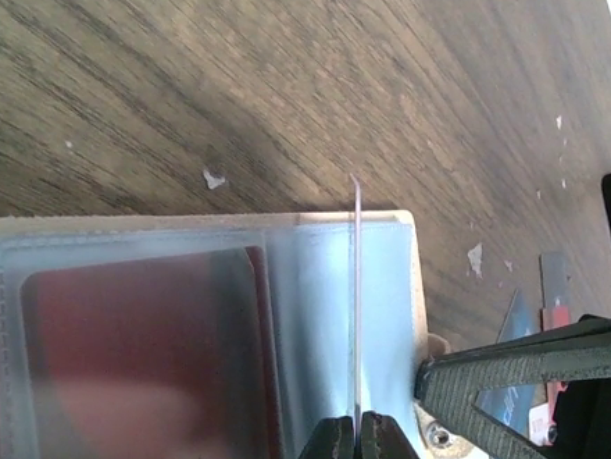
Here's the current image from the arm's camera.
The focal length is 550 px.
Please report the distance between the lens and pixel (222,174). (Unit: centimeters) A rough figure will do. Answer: 13cm
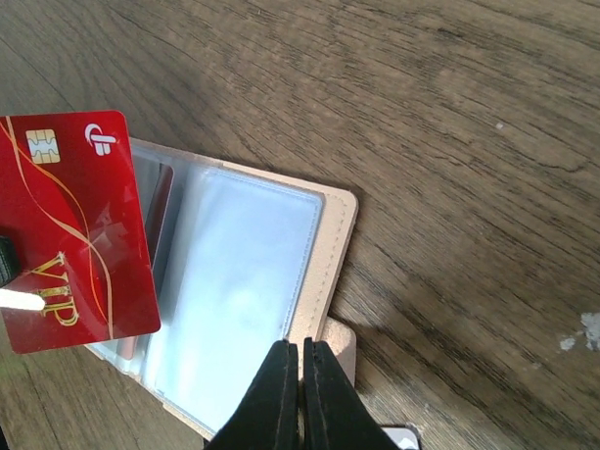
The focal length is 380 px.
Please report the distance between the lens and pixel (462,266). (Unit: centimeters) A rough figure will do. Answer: 11cm
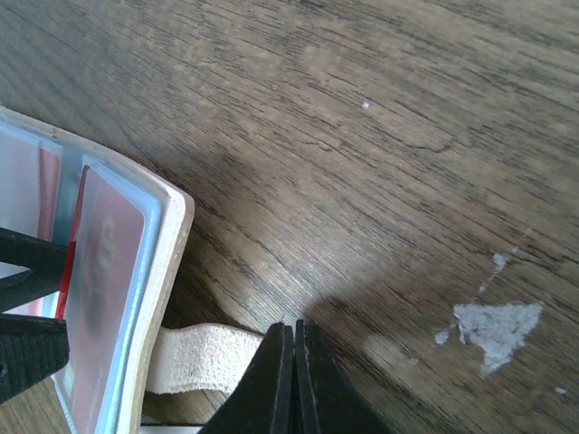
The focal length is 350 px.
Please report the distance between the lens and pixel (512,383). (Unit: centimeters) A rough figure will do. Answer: 8cm
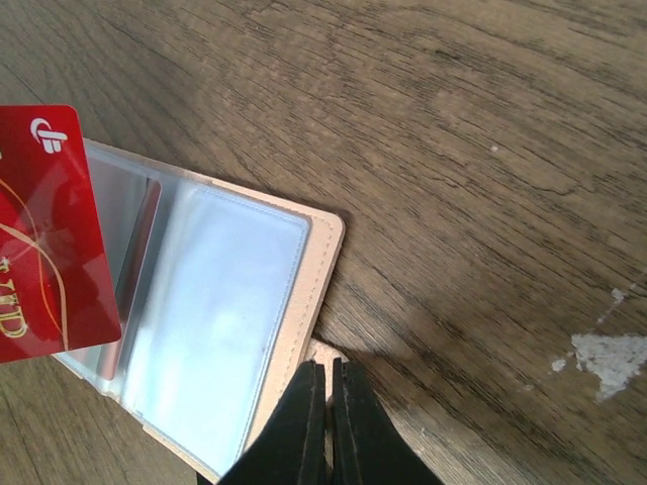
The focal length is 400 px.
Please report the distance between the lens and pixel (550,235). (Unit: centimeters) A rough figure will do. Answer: 10cm
